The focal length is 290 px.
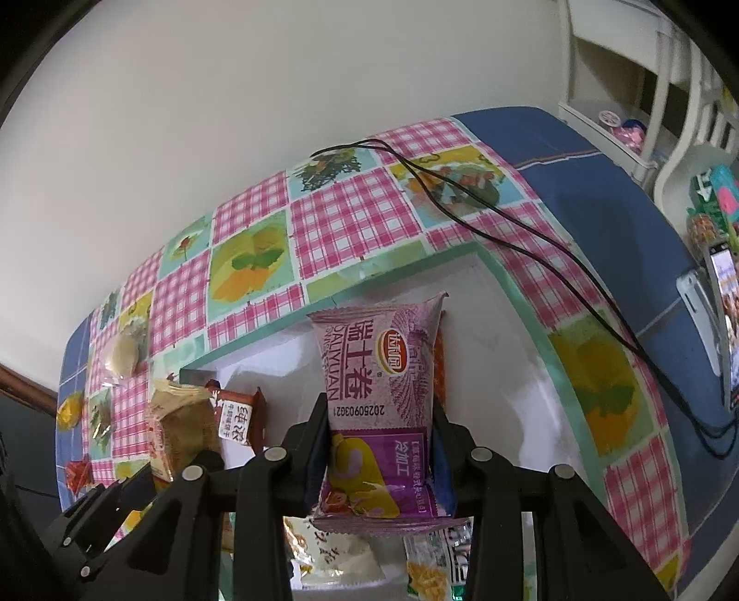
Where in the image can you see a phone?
(726, 319)

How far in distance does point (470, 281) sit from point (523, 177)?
0.533 ft

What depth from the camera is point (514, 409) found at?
173mm

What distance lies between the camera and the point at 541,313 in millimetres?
197

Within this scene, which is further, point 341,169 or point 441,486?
point 341,169

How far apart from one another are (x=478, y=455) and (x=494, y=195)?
26.2 cm

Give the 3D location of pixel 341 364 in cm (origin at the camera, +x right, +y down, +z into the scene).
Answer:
(-1.2, 1.5, 10.5)

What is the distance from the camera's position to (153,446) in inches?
4.34

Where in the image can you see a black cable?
(507,222)

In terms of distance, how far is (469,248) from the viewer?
208mm

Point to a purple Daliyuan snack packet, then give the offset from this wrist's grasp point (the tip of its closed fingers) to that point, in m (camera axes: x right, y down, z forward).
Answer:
(378, 383), offset (0.000, -0.016, -0.030)

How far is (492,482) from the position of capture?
6.1 cm

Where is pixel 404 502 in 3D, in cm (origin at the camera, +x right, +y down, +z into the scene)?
(1.0, 5.9, 8.1)

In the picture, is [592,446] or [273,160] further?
[273,160]

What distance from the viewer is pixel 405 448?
8.8cm

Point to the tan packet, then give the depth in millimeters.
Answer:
[178, 429], 116 millimeters

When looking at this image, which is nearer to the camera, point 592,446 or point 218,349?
point 592,446

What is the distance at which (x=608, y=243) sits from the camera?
0.20 metres

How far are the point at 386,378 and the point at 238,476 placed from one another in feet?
0.20

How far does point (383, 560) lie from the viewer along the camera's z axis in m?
0.15

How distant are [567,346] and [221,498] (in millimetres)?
228
